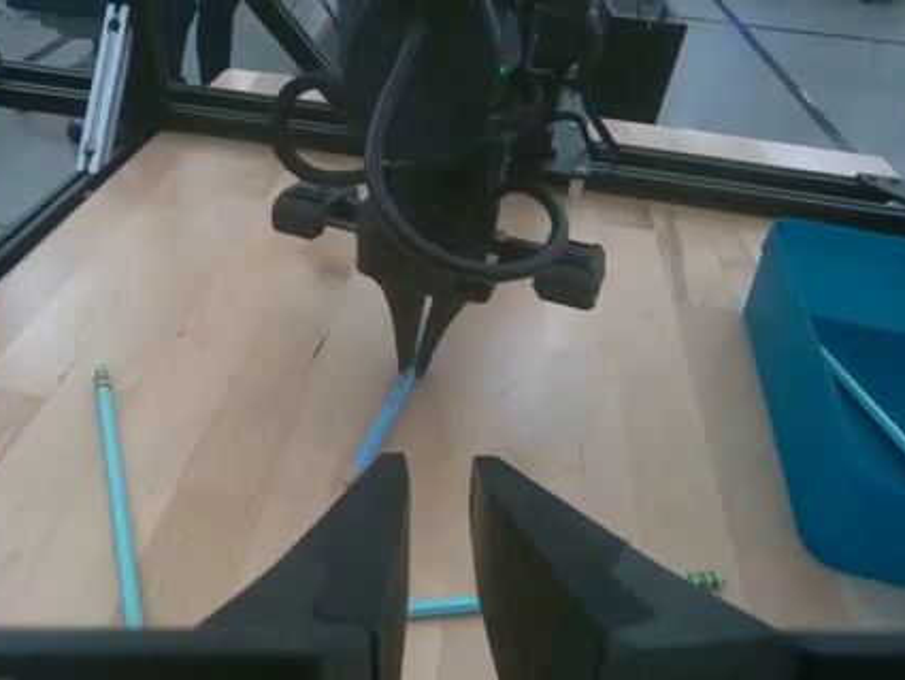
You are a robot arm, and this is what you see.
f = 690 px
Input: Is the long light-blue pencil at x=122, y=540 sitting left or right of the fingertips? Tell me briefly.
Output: Left, that's it.
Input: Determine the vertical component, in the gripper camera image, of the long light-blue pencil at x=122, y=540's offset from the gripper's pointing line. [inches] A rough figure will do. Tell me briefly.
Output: 5 inches down relative to the gripper axis.
